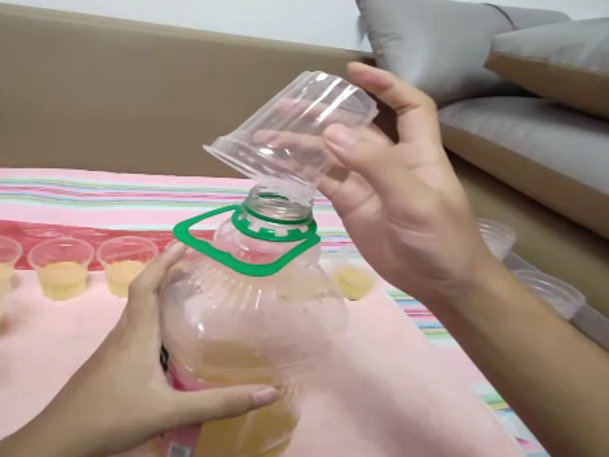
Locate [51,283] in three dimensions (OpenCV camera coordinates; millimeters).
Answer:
(-288, 86, 462)

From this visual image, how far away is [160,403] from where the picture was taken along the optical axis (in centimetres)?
25.2

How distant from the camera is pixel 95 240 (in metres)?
0.567

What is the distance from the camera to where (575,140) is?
0.650m

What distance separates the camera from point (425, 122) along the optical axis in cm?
22.4

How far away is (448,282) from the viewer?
0.222 meters

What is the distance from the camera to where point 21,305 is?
45.5 centimetres

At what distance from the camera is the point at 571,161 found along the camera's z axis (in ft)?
2.111

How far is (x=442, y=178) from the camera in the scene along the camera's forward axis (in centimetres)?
21.9

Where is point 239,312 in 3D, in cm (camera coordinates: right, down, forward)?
(-3.9, 6.3, 25.7)

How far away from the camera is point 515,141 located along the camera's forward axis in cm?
70.2

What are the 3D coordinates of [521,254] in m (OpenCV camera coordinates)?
(0.300, 0.041, 0.706)
